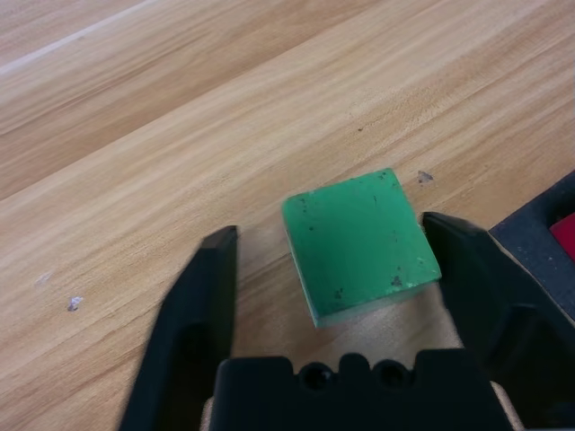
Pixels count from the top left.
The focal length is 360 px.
Q1. If I'm looking through this camera, how far away is the green block at (359, 243)?
[A] 0.030 m
[B] 0.058 m
[C] 0.111 m
[D] 0.212 m
A1. [C]

Q2. Out of the spot at pixel (78, 396) and the spot at pixel (296, 37), which one is the farther away?
[A] the spot at pixel (296, 37)
[B] the spot at pixel (78, 396)
A2. [A]

Q3. The green block at (359, 243) to the spot at pixel (477, 127), how far?
[A] 0.209 m
[B] 0.104 m
A3. [B]

Q4. How far from the camera would you say the spot at pixel (30, 156) is?
[A] 0.359 m
[B] 0.090 m
[C] 0.179 m
[D] 0.045 m
A4. [C]

